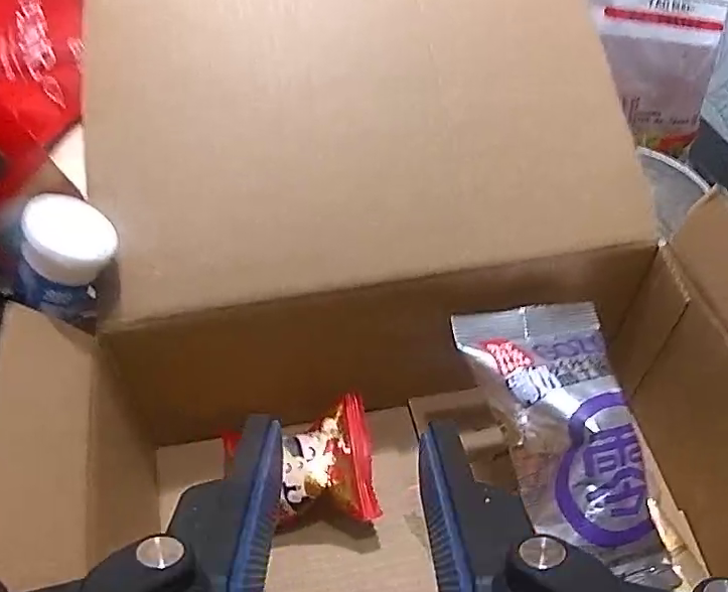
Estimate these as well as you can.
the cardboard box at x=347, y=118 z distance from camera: 9 in
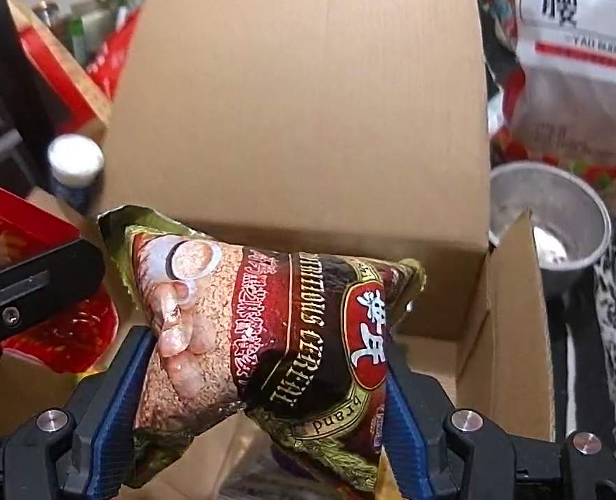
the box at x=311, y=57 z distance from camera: 9 in
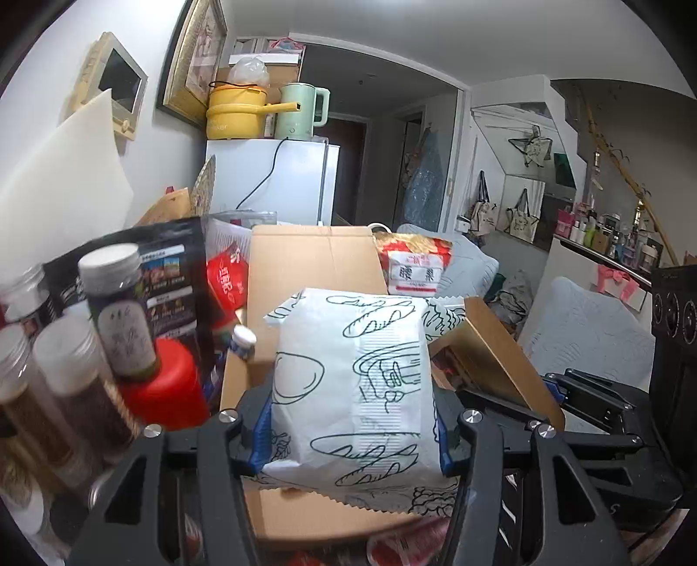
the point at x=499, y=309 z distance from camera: 74 in
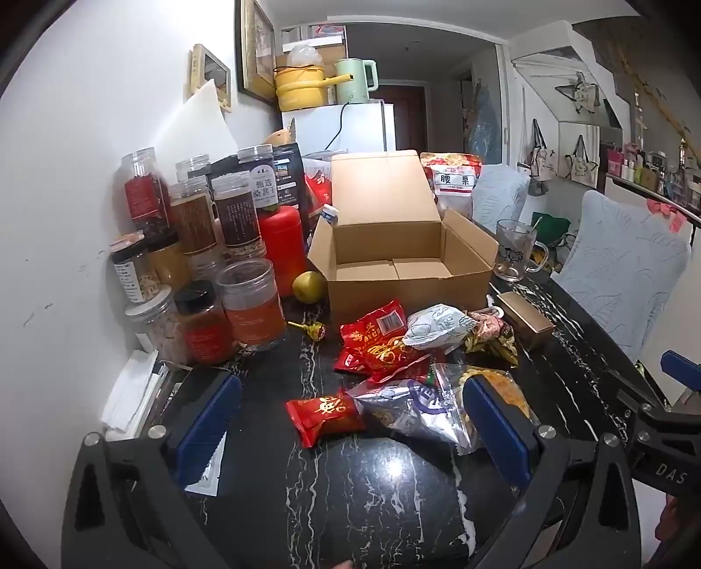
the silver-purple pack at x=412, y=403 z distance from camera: 9 in
